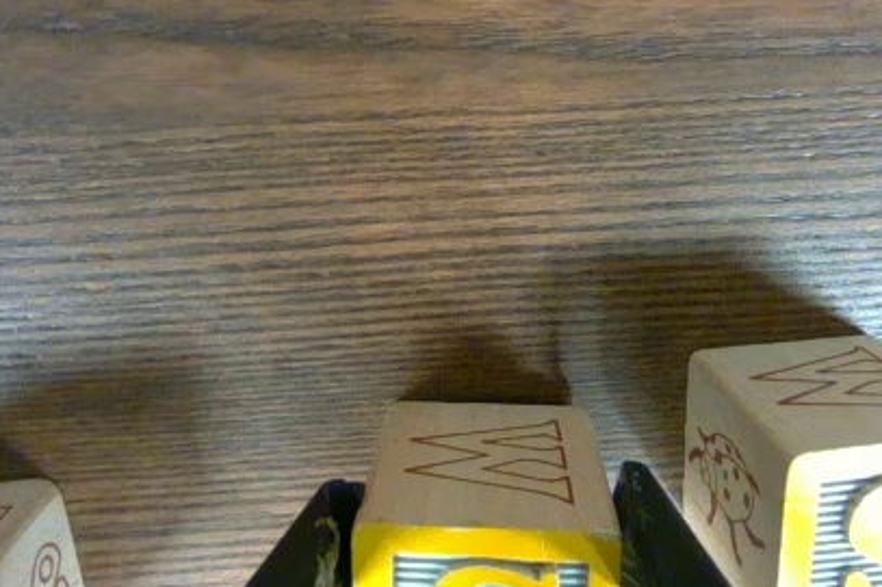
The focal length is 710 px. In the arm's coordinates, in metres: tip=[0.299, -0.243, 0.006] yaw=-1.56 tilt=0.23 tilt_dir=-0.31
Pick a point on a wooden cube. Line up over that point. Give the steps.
Wooden cube: at (484, 531)
Going straight down, the gripper lands at: (462, 517)
Gap right in the image ≈ 0.001 m
Gap up in the image ≈ 0.009 m
Image right, in the arm's axes = (cos(yaw), sin(yaw)) = (cos(-1.56), sin(-1.56)) = (0.011, -1.000)
Image up, in the arm's axes = (-sin(yaw), cos(yaw)) = (1.000, 0.011)
Move = gap right × image right + gap up × image up = 0.001 × (0.011, -1.000) + 0.009 × (1.000, 0.011) = (0.009, -0.001) m
Target = tip + move = (0.299, -0.243) + (0.009, -0.001) = (0.308, -0.244) m
Length of the move = √(0.009² + (-0.001)²) = 0.009 m
Lined up before the move (within 0.02 m)? 0.009 < 0.02, so yes
